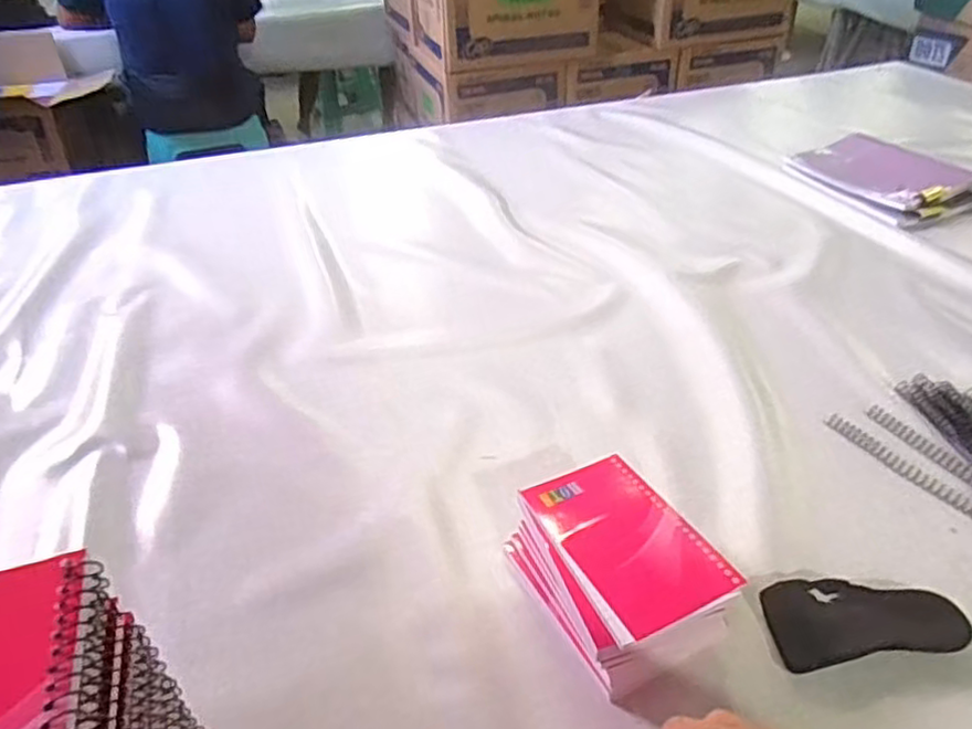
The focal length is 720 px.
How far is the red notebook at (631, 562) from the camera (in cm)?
44.6
